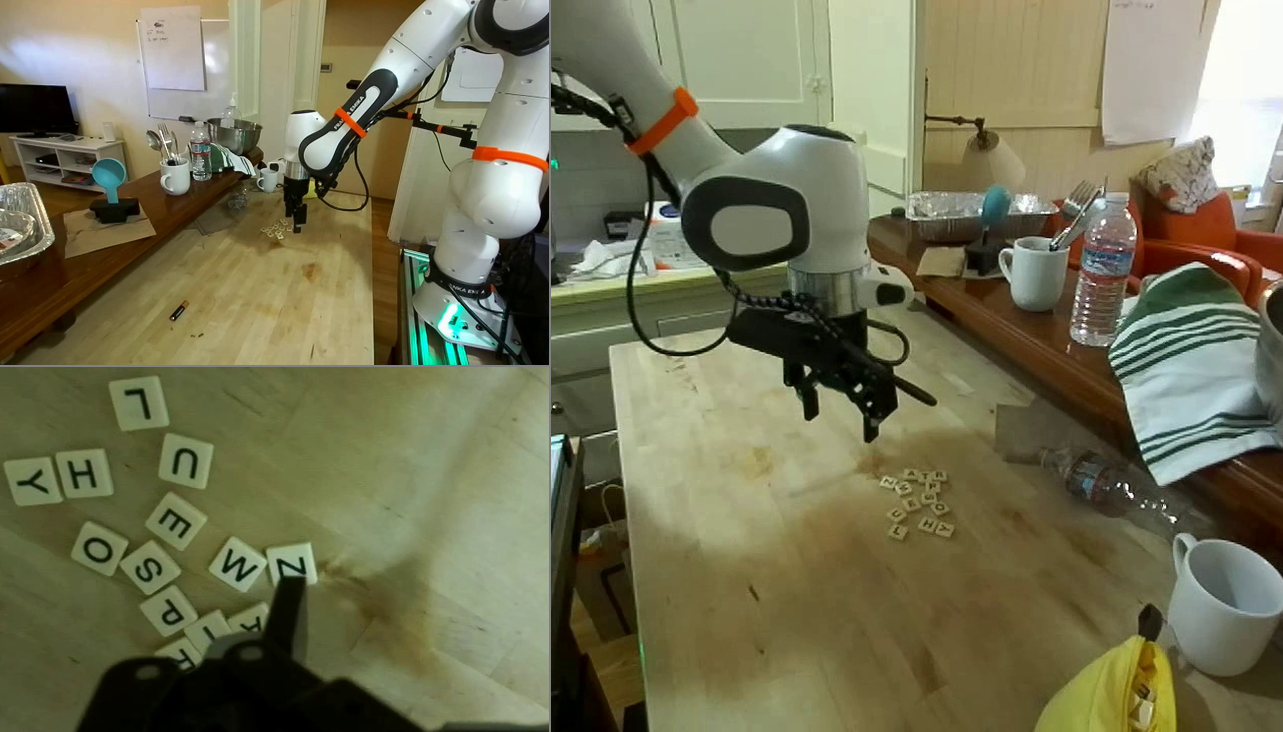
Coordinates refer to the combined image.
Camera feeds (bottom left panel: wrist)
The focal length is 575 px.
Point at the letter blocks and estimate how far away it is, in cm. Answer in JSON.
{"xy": [186, 461], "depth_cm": 22.4}
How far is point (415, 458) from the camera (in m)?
0.227
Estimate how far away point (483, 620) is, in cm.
25.2
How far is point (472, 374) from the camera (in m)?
0.215
